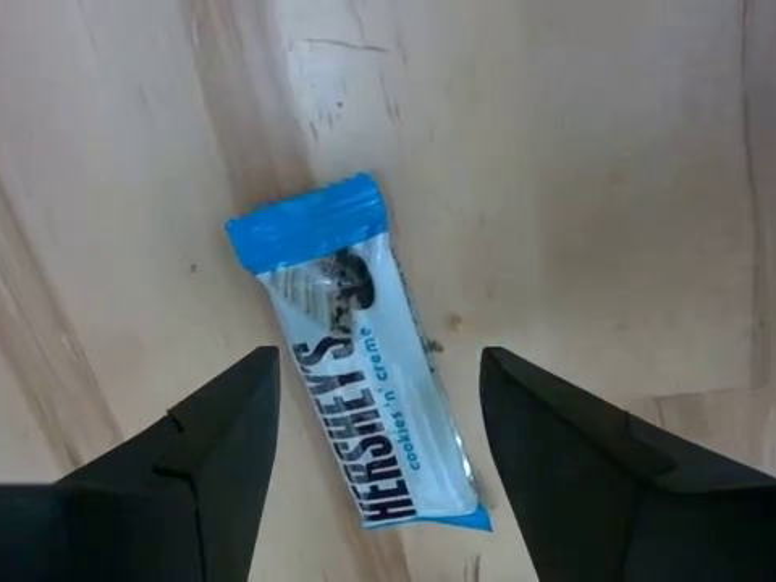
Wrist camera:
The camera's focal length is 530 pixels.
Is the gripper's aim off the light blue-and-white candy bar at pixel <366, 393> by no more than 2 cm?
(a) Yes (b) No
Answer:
(a)
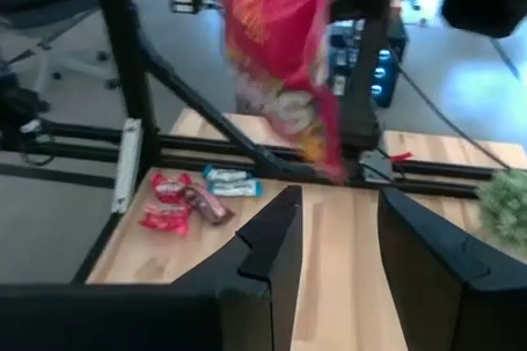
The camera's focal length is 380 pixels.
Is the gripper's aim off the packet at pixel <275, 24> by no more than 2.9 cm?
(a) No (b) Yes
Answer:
(a)
